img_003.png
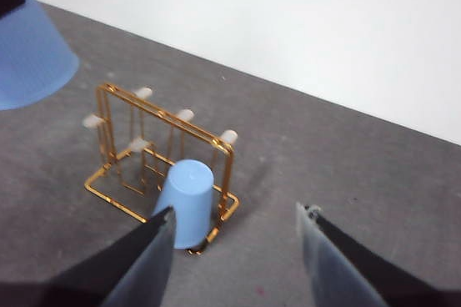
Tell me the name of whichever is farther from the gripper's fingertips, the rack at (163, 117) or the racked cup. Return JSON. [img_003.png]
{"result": "rack"}

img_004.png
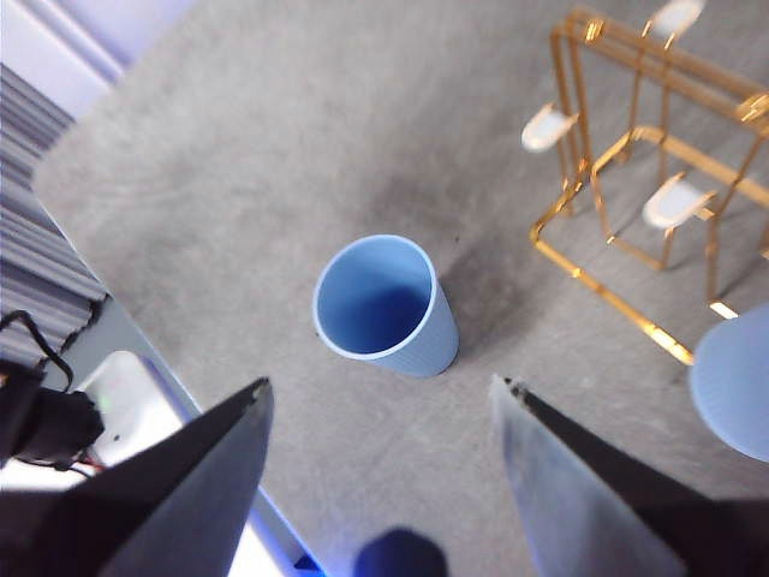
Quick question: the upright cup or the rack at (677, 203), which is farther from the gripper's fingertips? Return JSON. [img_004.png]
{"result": "upright cup"}

